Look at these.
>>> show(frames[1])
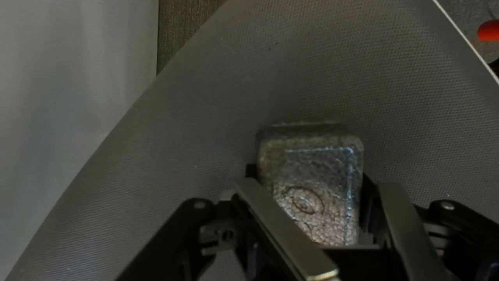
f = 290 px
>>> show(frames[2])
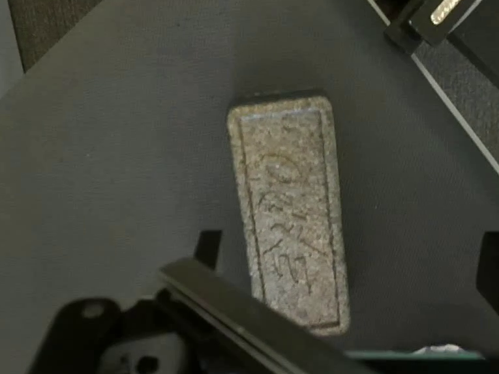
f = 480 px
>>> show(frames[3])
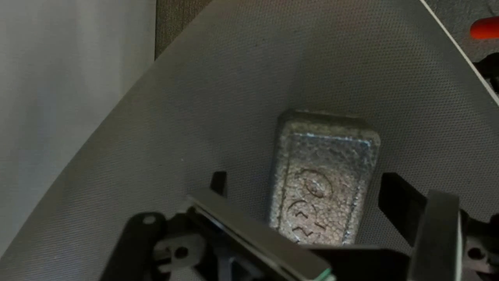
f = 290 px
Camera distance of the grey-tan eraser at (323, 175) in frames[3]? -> Approximately 6 in.
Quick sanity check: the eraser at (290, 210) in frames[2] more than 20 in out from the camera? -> No.
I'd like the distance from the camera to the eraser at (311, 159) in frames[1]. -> Approximately 5 in.
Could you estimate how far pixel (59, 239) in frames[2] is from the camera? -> Approximately 11 in.
